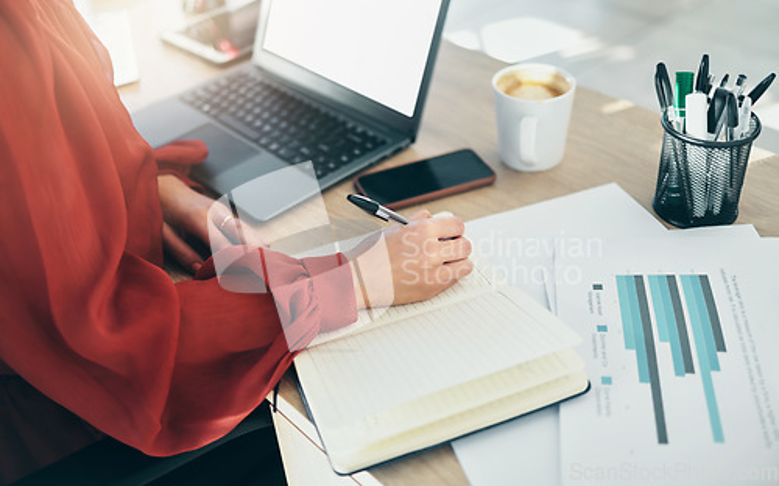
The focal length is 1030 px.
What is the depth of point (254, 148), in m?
0.961
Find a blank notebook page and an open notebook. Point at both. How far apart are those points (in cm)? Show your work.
Blank notebook page: pixel (427, 354), depth: about 71.7 cm
Open notebook: pixel (435, 373), depth: about 70.0 cm
Difference in the image plane: about 1.2 cm
Depth difference = 71.7 - 70.0 = 1.7 cm
Distance = sqrt(difference in the image plane^2 + depth difference^2) = sqrt(1.2^2 + 1.7^2) = 2.1 cm
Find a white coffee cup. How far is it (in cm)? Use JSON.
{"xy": [533, 114], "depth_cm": 88.7}
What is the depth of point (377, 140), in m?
0.948
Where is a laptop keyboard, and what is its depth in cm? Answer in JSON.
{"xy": [284, 122], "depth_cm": 98.5}
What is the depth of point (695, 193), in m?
0.822
